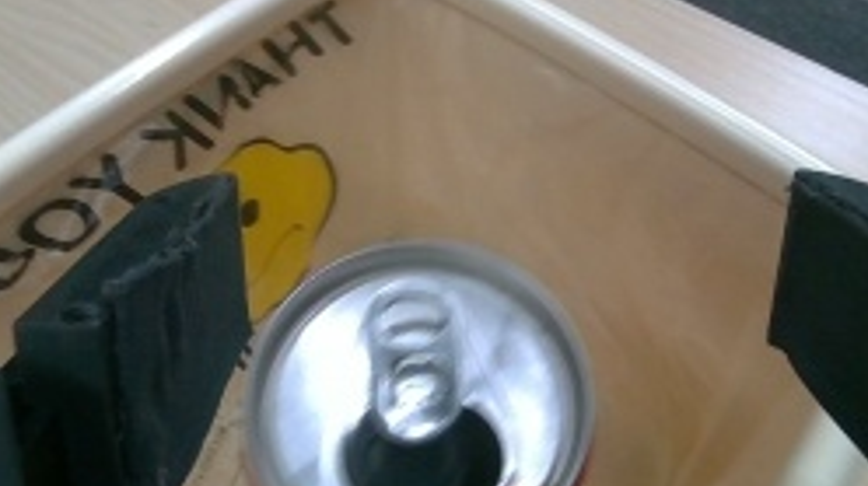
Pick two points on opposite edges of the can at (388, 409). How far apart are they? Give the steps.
Physical span ~ 5.4 cm
Endpoints: (246, 409), (593, 409)
Span in the image = 593 - 246 = 347 px
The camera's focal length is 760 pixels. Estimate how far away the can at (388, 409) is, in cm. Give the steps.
Depth = focal length * physical span / span in the image = 760 * 5.4 / 347 = 11.8 cm
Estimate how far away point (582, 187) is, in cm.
20.5
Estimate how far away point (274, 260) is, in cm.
23.9
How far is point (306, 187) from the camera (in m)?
0.23
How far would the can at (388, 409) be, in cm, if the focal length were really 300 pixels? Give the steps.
Depth = focal length * physical span / span in the image = 300 * 5.4 / 347 = 4.7 cm
